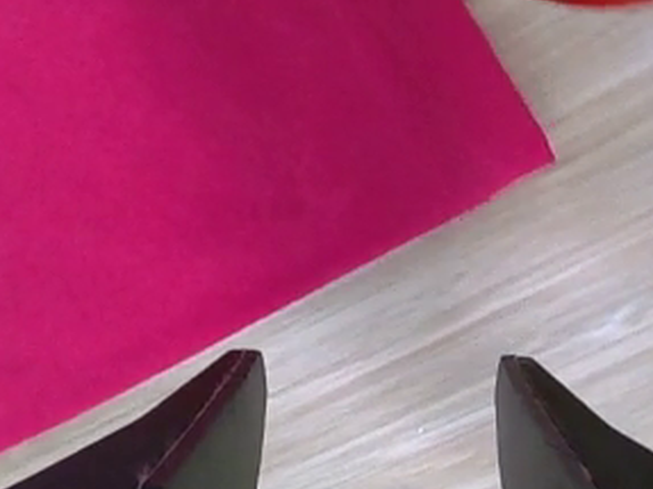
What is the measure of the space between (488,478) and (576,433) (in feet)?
0.331

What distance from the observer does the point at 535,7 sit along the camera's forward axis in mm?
158

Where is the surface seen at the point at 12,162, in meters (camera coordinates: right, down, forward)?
(-0.064, -0.017, 0.188)

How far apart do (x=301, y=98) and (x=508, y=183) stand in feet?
0.140

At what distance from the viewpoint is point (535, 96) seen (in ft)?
0.538

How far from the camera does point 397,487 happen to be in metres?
0.206

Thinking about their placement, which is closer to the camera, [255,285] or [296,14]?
[296,14]

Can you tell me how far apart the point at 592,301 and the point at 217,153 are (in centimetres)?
8.1

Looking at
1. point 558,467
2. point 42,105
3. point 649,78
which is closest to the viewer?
point 558,467

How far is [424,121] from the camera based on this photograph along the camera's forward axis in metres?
0.169

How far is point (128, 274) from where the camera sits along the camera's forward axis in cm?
19.4

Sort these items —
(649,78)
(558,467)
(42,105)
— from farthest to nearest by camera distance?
(42,105)
(649,78)
(558,467)

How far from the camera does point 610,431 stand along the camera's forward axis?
0.346 feet

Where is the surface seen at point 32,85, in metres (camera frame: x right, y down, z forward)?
(-0.057, -0.031, 0.180)

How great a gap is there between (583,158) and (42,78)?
0.106 metres

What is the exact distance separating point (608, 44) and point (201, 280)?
95mm

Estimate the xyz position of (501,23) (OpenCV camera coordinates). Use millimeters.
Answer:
(32, -40, 160)

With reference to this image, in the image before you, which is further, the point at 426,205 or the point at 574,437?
the point at 426,205

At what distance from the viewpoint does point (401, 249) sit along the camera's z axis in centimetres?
18.2

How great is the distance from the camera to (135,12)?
170 mm

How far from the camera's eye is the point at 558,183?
0.170m

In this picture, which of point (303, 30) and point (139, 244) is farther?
point (139, 244)
